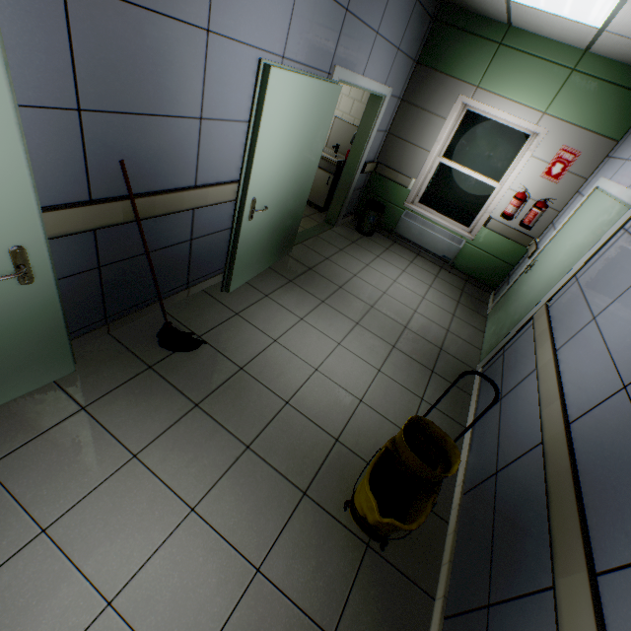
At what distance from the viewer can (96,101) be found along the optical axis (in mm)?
1655

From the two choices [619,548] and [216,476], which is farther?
[216,476]

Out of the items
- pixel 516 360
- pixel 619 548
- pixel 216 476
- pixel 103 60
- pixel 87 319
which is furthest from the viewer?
pixel 516 360

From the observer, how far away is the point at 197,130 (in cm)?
227

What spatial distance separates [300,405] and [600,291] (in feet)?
8.02

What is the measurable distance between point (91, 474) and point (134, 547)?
1.62 feet

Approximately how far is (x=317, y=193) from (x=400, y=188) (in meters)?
1.51

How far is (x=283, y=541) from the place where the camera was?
6.21 feet

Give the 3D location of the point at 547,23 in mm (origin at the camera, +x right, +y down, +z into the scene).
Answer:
(2646, -3332, 3596)

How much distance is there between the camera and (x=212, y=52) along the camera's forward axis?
204cm

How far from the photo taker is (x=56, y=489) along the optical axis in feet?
5.72

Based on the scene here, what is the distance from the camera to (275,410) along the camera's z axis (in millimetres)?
2543

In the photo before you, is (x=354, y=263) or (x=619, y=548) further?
(x=354, y=263)

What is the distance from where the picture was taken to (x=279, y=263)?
167 inches

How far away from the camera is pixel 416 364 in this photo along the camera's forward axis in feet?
11.7

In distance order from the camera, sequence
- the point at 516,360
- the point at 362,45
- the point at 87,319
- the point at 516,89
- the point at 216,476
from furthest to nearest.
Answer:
the point at 516,89, the point at 362,45, the point at 516,360, the point at 87,319, the point at 216,476

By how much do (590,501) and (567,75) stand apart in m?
5.26

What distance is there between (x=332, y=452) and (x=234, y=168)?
2.53 metres

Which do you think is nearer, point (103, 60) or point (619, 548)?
point (619, 548)

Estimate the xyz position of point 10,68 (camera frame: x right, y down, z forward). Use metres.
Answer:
(-1.29, -1.05, 1.34)

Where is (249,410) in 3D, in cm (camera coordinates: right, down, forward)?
(-51, 75, 247)

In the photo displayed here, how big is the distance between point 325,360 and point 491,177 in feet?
14.2

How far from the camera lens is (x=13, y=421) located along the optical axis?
1917mm
